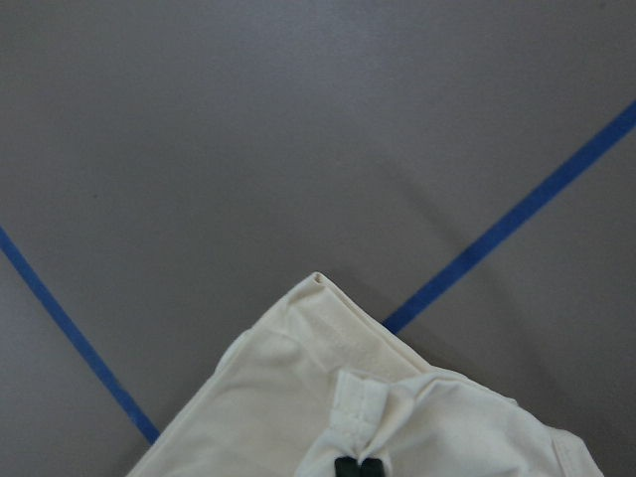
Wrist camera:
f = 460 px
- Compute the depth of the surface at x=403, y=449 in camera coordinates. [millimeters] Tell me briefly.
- From the lens, the surface at x=403, y=449 is about 188 millimeters away.
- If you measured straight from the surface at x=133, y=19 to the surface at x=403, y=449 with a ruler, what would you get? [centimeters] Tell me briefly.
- Taking depth into account, the surface at x=133, y=19 and the surface at x=403, y=449 are 29.8 centimeters apart.
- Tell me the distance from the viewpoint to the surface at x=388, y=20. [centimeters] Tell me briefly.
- Relative to the camera, the surface at x=388, y=20 sits at a depth of 26.4 centimeters.
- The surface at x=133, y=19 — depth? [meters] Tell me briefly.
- From where the picture was taken, the surface at x=133, y=19 is about 0.299 meters away.
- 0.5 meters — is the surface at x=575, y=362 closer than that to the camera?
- yep
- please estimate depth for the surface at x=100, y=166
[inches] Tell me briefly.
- The distance from the camera to the surface at x=100, y=166 is 11.9 inches.
